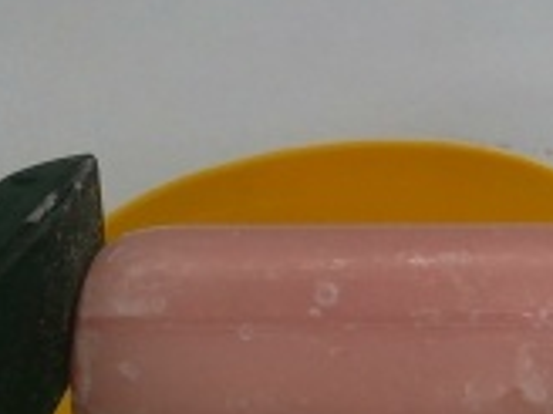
Question: How far off is the pink soap bar located at column 399, row 348 from whoever took this picture? Reply in plain English.
Answer: From where the picture was taken, the pink soap bar located at column 399, row 348 is about 78 mm away.

Question: Who's closer to the camera, the spot at pixel column 436, row 284 or the spot at pixel column 109, row 190? Reply in plain English.
Answer: Between the spot at pixel column 436, row 284 and the spot at pixel column 109, row 190, the one more in the foreground is the spot at pixel column 436, row 284.

Question: Locate a yellow bowl with one point.
Answer: column 348, row 193

